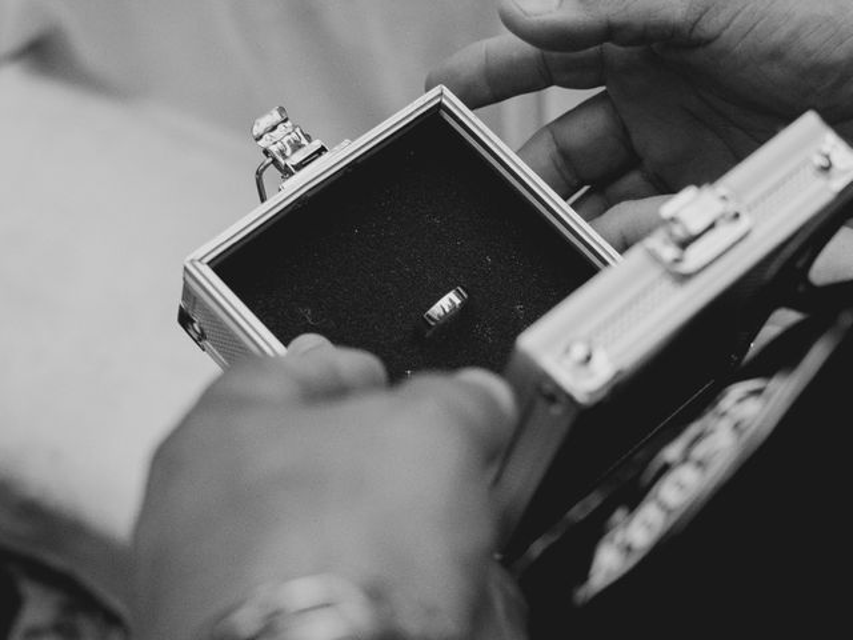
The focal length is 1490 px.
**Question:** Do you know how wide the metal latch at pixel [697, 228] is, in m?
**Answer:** About 0.021 metres.

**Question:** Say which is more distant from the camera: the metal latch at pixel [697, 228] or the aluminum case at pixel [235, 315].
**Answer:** The aluminum case.

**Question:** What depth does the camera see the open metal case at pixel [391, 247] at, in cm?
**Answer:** About 41.0 centimetres.

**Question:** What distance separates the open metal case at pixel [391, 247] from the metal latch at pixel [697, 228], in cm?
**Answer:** About 11.8 centimetres.

